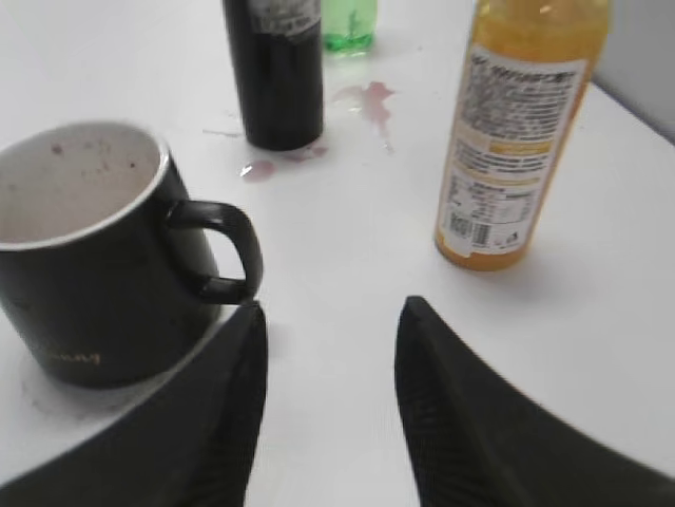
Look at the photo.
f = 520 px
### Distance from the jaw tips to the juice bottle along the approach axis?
Looks like 107 millimetres.

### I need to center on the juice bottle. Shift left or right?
Right for the juice bottle.

